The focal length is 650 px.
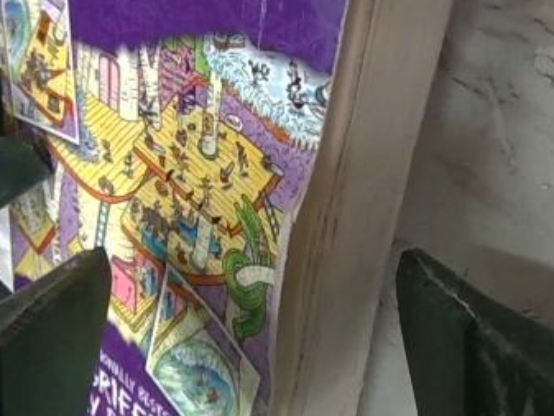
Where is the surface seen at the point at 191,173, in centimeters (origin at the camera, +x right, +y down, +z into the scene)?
(-1.9, -0.8, 14.1)

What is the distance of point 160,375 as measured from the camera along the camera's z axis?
170 millimetres

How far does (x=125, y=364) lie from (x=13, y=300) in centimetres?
7.6

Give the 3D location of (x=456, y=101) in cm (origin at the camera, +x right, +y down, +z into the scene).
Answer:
(4.1, -2.4, 14.5)

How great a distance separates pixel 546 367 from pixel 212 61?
83 mm

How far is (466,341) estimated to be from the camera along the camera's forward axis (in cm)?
9.3

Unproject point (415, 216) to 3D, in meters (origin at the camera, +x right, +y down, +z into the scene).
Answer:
(0.034, 0.002, 0.161)

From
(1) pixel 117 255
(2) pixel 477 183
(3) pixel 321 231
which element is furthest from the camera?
(1) pixel 117 255

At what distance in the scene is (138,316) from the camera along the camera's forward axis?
0.17 m

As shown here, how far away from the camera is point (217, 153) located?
13.4 cm

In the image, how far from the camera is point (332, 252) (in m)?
0.13

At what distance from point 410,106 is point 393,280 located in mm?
58

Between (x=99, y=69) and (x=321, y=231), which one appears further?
(x=99, y=69)

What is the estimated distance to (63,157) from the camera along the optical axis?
17.9cm

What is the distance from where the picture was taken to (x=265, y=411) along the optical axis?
14.3 cm

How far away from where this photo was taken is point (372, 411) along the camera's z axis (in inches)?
7.49

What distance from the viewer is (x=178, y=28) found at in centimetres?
13.2

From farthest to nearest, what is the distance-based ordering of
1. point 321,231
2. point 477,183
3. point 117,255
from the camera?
point 117,255, point 477,183, point 321,231

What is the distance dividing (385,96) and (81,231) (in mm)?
100

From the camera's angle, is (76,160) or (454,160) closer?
(454,160)

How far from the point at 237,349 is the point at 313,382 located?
1.9 centimetres

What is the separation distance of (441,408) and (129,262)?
0.09 m

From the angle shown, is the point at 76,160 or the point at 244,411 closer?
the point at 244,411
